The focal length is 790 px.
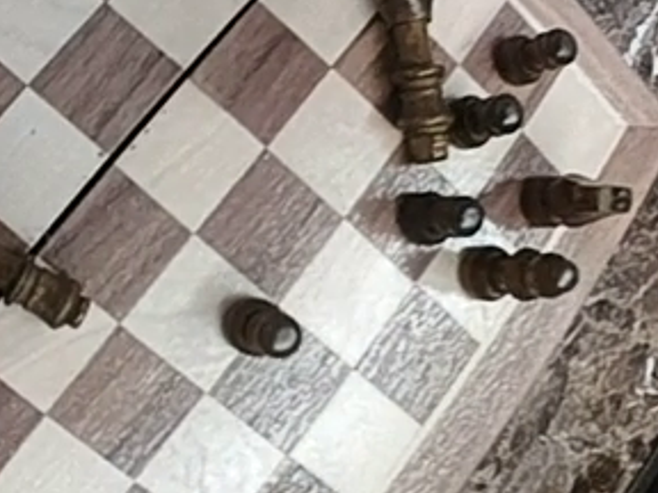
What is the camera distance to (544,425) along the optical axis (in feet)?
0.907

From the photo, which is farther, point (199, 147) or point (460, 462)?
point (460, 462)

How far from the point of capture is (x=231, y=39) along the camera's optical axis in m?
0.206

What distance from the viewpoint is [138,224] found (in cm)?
19.8

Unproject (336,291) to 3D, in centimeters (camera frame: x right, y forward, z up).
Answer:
(0.2, 21.9, -1.2)

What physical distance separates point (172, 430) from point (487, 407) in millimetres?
98

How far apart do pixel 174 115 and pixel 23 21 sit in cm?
4.7

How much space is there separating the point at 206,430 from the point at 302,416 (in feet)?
0.090

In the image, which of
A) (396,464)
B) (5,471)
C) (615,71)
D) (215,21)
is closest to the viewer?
(5,471)

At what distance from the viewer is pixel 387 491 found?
22.5 cm

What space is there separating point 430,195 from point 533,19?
7.5 cm

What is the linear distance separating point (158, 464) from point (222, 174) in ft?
0.260

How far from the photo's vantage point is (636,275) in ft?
0.962

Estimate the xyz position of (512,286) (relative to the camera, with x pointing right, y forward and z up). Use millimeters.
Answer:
(51, 212, -11)

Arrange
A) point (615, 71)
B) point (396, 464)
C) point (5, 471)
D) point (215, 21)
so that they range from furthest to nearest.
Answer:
point (615, 71) > point (396, 464) > point (215, 21) > point (5, 471)

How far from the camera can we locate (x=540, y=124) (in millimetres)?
245

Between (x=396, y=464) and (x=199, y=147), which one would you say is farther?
(x=396, y=464)

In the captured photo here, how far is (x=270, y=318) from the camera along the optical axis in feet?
0.620

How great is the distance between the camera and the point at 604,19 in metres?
0.289

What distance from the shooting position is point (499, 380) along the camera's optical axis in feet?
0.787

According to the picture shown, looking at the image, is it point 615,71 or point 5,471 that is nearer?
point 5,471

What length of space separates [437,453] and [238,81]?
0.406 feet

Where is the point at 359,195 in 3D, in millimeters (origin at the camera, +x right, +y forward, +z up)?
(9, 222, 14)
